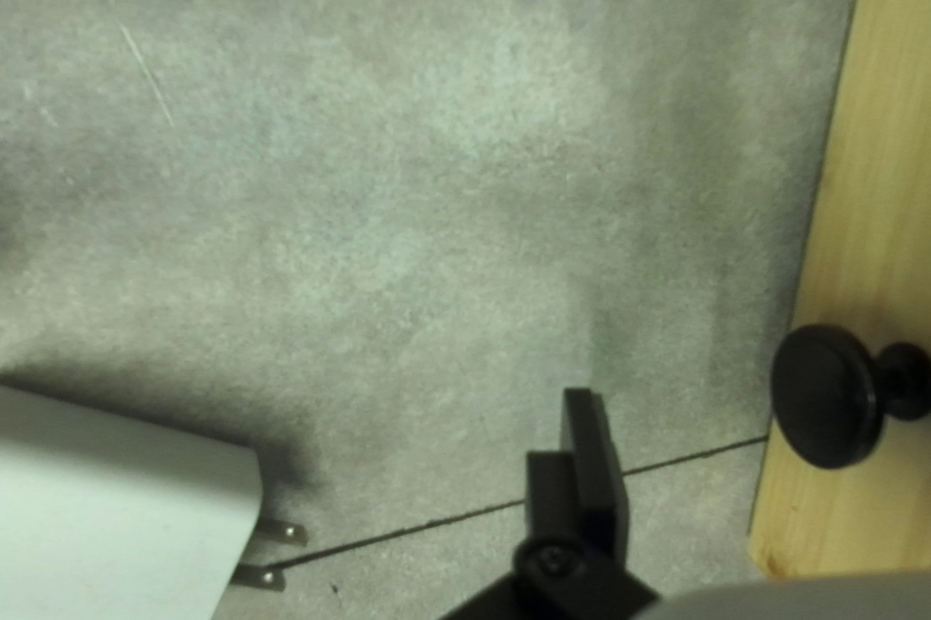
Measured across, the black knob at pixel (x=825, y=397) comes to 3.2 cm.
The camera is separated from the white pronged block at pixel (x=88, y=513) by 13.8 cm.
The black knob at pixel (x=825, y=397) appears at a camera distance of 17.3 cm.
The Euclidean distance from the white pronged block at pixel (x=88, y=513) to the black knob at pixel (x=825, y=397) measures 15.0 cm.
